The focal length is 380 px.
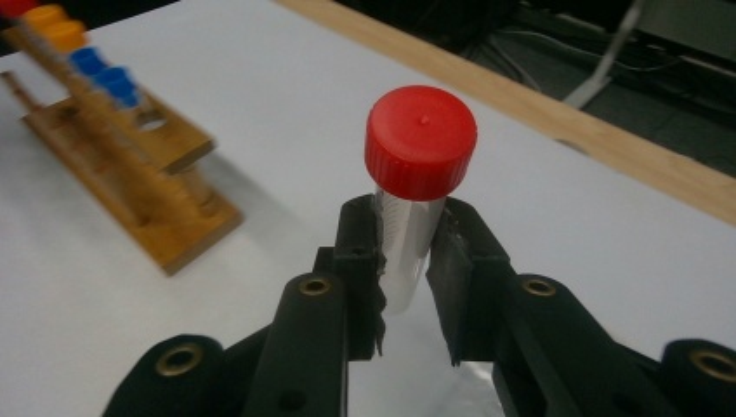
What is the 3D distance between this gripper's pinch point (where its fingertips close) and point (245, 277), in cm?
18.8

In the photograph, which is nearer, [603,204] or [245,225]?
[245,225]

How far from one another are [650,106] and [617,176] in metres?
1.462

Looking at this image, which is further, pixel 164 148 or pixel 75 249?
pixel 75 249

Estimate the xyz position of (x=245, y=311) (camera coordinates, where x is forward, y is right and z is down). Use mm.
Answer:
(252, -81, 69)

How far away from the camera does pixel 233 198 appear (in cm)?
31.3

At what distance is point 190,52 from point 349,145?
0.257 metres

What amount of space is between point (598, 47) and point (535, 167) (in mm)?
1768

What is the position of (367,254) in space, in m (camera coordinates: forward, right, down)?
(0.075, 0.000, 0.009)

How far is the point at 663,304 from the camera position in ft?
0.860

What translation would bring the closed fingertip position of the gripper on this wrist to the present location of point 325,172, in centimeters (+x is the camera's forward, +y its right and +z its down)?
(22.3, -4.6, -3.8)

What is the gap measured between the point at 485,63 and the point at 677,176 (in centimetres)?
138.0

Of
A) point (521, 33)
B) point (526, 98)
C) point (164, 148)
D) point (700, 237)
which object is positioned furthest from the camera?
point (521, 33)

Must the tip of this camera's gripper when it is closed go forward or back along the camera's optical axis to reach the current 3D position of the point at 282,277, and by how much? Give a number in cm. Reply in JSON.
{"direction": "forward", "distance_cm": 15.6}

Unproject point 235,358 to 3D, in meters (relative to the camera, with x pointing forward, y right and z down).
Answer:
(0.065, -0.023, 0.026)

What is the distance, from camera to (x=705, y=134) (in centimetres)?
134.7

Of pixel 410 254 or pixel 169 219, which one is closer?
pixel 410 254

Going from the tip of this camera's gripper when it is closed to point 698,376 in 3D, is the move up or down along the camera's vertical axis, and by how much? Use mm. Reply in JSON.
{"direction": "down", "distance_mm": 17}

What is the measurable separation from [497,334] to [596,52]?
2.014m

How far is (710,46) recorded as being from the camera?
49.76 inches

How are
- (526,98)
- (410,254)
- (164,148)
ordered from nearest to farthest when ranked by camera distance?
1. (410,254)
2. (164,148)
3. (526,98)

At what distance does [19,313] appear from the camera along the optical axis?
24.6 cm

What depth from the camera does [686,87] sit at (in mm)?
1522

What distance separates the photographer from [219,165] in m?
0.337

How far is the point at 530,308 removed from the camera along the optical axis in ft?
0.211

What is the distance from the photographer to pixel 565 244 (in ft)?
0.960

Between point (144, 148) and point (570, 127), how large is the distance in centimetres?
40.9
